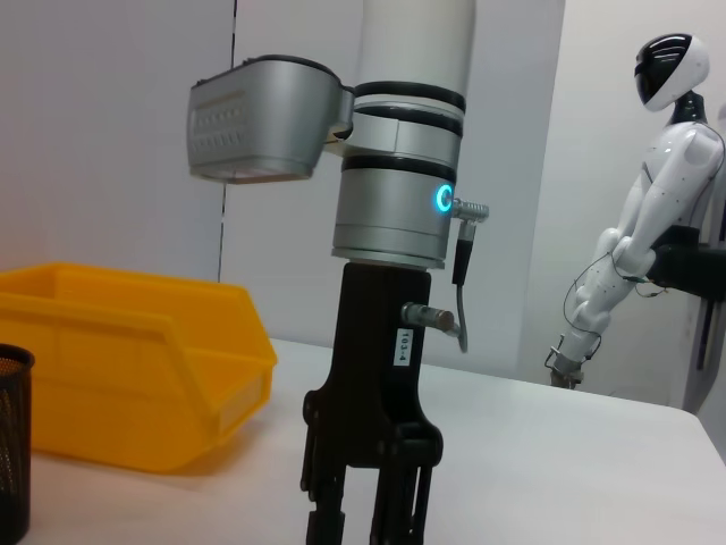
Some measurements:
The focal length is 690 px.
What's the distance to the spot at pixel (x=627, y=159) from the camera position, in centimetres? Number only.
238.2
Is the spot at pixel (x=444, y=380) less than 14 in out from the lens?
No
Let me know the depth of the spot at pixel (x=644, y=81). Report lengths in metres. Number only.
1.948
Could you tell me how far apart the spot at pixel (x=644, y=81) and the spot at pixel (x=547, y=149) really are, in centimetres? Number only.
52.5
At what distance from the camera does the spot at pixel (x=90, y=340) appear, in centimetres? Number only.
48.6
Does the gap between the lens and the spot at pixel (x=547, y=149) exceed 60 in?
Yes
